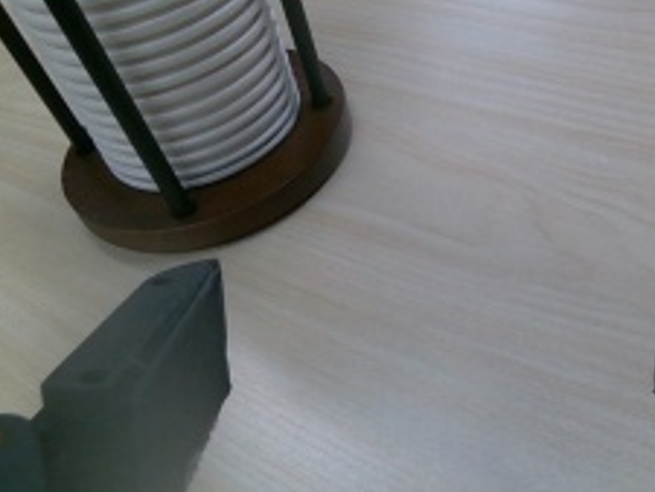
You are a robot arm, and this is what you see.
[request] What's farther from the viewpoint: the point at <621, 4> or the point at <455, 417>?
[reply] point at <621, 4>
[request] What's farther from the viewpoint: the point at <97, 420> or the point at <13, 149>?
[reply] point at <13, 149>
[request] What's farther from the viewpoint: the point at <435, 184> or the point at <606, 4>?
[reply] point at <606, 4>
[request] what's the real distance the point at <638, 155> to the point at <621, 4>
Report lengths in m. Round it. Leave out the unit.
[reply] 0.09
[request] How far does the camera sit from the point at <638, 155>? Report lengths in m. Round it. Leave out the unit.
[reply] 0.19
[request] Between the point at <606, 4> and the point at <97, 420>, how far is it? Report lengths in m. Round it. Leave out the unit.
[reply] 0.26
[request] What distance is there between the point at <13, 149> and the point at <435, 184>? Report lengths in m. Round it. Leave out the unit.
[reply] 0.19
